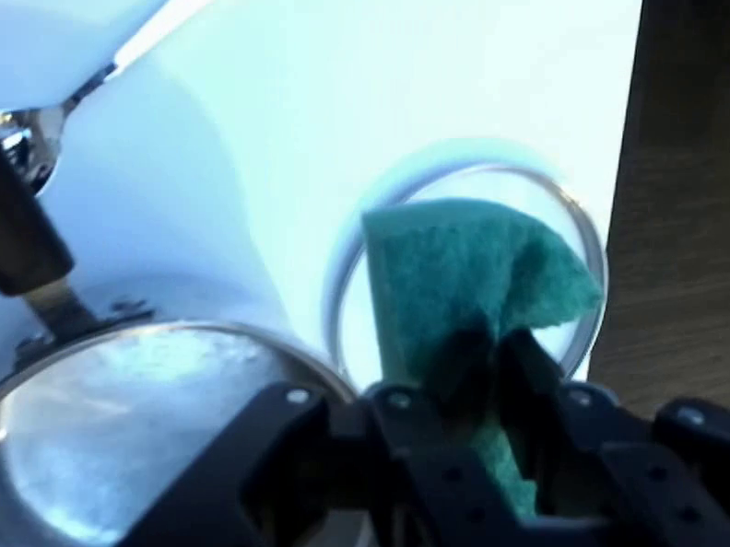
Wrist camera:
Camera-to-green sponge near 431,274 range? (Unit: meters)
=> 0.157 m
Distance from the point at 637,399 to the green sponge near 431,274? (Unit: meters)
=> 1.360 m
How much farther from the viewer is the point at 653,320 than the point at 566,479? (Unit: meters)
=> 1.199 m
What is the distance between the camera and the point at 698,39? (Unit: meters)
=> 1.164 m
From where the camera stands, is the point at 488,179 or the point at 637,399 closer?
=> the point at 488,179
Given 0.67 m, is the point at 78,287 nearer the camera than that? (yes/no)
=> yes
